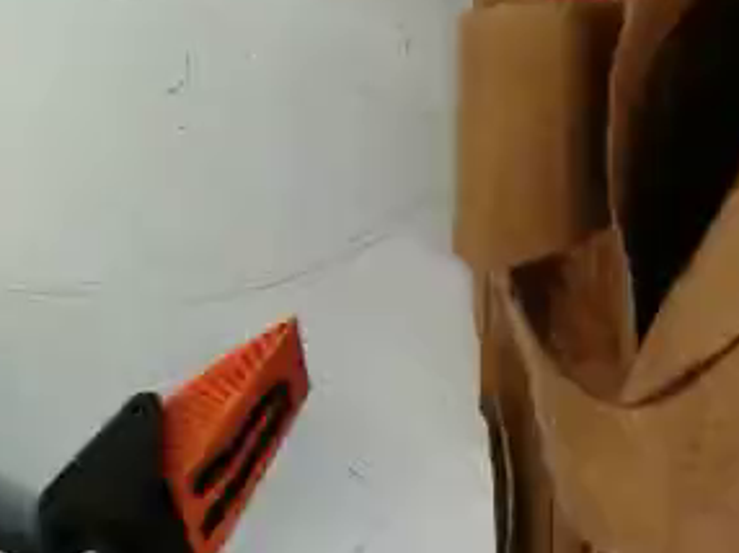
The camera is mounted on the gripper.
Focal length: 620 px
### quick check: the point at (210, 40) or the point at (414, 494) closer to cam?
point at (210, 40)

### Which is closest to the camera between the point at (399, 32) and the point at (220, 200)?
point at (399, 32)

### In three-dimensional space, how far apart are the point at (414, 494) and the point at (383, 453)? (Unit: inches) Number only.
1.7

